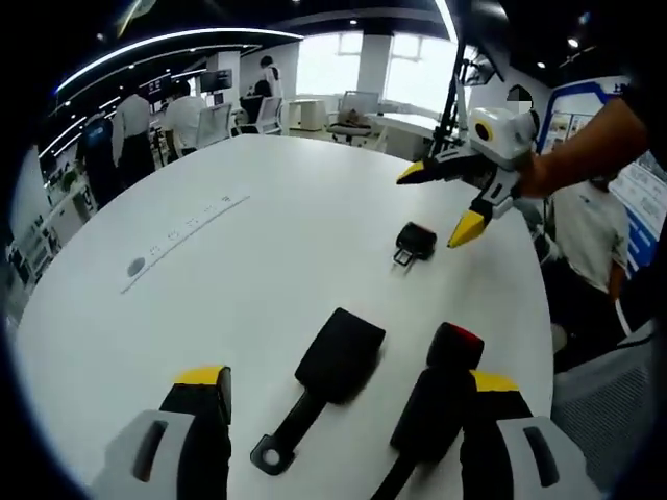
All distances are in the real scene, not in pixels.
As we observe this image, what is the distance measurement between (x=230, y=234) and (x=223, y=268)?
0.07 metres

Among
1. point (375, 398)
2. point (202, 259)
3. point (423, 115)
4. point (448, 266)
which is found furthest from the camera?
point (423, 115)

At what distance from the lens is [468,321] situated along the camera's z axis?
0.22m

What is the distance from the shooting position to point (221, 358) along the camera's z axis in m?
0.17

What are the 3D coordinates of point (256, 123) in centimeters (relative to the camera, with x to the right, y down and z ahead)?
(-104.4, -176.0, 210.1)

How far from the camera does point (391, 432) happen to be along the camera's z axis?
5.55 inches

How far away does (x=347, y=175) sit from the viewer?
0.47 meters

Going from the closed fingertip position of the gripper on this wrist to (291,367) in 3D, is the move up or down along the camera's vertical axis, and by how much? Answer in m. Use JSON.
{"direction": "down", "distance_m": 0.029}

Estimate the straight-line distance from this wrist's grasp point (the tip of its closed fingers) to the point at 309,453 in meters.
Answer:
0.09

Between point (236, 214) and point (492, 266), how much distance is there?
43.1 centimetres

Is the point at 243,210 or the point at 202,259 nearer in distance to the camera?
the point at 202,259

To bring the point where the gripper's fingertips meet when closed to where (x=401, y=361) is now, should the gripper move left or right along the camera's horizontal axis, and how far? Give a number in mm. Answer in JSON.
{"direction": "right", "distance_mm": 51}

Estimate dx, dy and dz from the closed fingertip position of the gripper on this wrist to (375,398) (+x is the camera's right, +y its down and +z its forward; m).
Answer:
(0.024, 0.052, 0.047)

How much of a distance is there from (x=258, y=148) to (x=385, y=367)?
726 millimetres

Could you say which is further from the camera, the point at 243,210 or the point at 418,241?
the point at 243,210

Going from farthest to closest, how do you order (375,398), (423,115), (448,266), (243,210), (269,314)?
1. (423,115)
2. (243,210)
3. (448,266)
4. (269,314)
5. (375,398)

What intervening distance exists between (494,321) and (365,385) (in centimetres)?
18.2

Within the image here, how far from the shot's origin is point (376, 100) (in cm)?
220.3

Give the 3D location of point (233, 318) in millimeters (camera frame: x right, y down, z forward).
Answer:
(-112, 51, 204)

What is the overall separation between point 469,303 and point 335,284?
0.17 metres

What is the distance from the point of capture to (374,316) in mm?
222

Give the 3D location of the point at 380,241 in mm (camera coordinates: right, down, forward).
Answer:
(54, -39, 308)

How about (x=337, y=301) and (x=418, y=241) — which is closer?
(x=337, y=301)

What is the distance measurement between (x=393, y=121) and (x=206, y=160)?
163.1cm

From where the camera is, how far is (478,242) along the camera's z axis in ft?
1.10

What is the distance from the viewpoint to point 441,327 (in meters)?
0.19

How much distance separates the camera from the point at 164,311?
193 mm
